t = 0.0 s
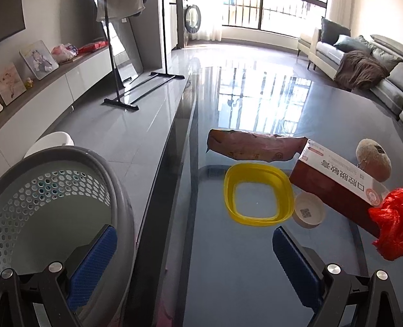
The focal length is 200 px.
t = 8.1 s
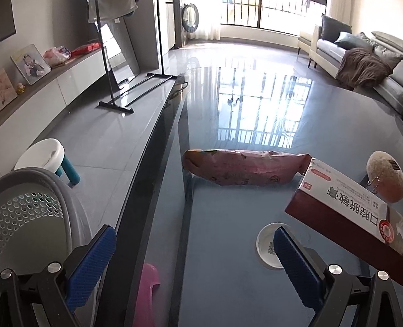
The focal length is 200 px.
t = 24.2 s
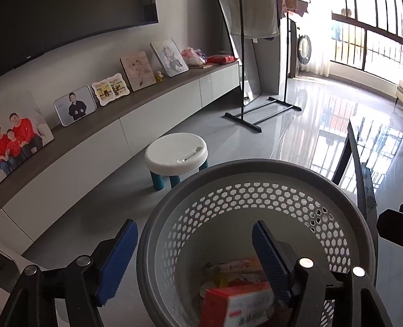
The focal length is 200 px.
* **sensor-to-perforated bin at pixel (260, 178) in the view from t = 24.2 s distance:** 0.29 m
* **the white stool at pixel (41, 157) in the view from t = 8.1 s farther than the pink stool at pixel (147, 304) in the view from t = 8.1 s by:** 0.46 m
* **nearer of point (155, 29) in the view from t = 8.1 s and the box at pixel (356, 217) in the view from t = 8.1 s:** the box at pixel (356, 217) in the view from t = 8.1 s
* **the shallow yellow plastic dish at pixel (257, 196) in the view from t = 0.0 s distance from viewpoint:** 0.20 m
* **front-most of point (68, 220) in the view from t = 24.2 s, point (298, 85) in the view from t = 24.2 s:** point (68, 220) in the view from t = 24.2 s
